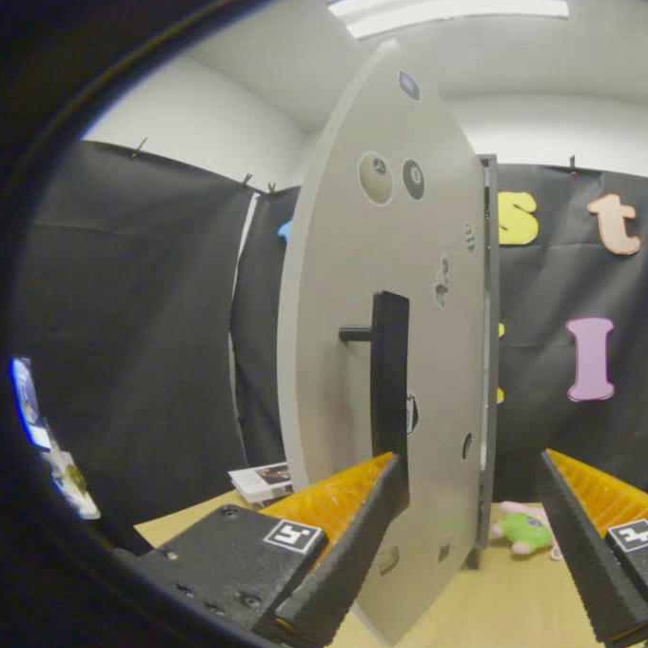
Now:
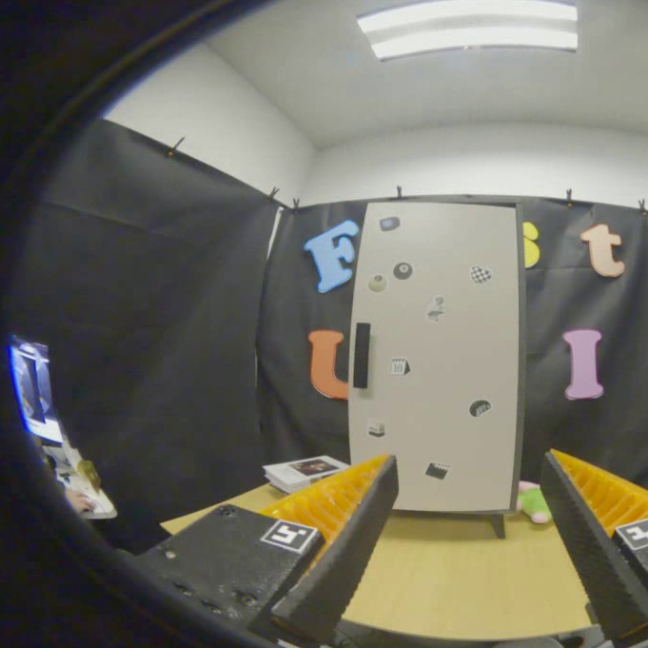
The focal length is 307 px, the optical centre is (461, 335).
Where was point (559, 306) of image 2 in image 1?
[562, 289]
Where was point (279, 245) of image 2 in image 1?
[254, 233]
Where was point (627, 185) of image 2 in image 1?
[639, 152]
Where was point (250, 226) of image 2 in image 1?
[222, 217]
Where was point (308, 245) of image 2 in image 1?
[282, 231]
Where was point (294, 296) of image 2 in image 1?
[269, 286]
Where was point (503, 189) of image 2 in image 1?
[497, 158]
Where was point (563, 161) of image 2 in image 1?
[565, 130]
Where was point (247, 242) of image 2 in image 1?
[219, 233]
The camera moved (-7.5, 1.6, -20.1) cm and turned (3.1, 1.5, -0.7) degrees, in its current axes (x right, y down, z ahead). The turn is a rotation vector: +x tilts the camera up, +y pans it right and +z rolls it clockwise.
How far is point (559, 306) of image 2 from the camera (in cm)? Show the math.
In image 1: (562, 289)
Lens distortion: too large to triangulate
Depth by eye ≈ 112.1 cm
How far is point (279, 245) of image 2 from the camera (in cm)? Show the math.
In image 1: (254, 233)
Lens distortion: too large to triangulate
Depth by eye ≈ 123.2 cm
